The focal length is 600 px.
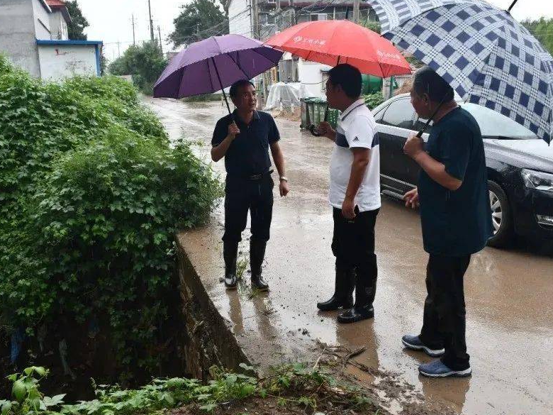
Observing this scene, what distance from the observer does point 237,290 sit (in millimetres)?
4945

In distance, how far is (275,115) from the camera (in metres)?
28.2

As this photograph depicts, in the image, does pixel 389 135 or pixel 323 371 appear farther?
pixel 389 135

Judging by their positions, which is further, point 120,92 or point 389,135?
point 120,92

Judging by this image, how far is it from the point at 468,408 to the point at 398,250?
3163 mm

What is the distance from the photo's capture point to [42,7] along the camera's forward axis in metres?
30.8

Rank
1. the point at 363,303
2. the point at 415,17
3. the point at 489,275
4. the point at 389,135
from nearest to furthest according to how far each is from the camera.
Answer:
the point at 415,17 < the point at 363,303 < the point at 489,275 < the point at 389,135

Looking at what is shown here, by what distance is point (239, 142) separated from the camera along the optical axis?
4596 millimetres

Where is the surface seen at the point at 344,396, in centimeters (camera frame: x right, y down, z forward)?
(37, 103, 324)

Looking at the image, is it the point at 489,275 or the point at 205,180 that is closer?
the point at 489,275

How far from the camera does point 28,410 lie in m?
3.26

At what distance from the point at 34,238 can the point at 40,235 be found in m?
0.10

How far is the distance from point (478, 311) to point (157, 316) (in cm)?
307

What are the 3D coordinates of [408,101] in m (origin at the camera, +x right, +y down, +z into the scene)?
(1.79, -1.45, 8.12)

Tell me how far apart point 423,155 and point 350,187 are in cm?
75

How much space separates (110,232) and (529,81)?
166 inches

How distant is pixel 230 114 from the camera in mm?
4523

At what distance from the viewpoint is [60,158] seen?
705 cm

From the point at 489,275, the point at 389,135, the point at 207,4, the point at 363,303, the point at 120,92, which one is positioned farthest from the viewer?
the point at 207,4

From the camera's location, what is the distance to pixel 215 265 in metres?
5.36

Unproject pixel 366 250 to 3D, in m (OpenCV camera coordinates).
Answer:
(0.64, 0.30, 4.24)

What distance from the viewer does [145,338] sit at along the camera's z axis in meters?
5.92

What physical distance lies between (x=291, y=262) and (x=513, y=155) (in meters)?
2.64
